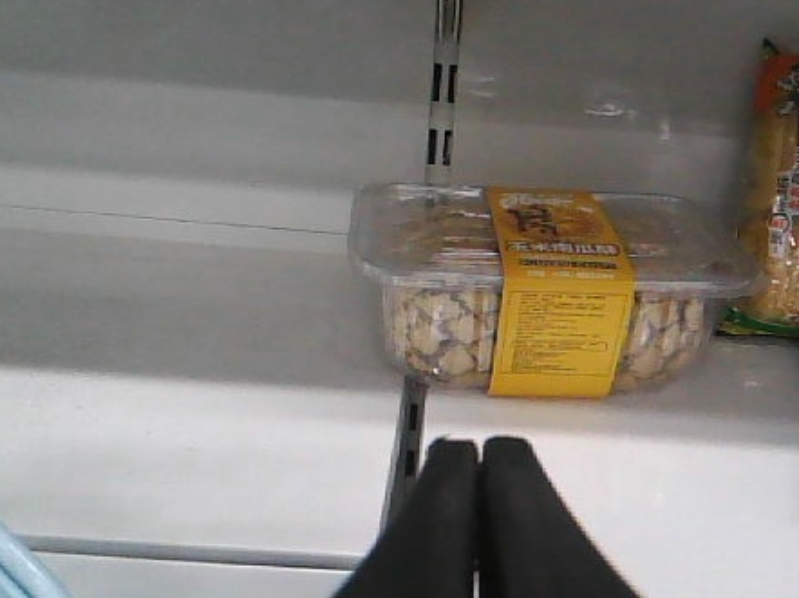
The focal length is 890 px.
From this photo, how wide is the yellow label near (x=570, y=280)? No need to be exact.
Around 0.07 m
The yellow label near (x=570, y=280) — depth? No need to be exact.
Around 0.49 m
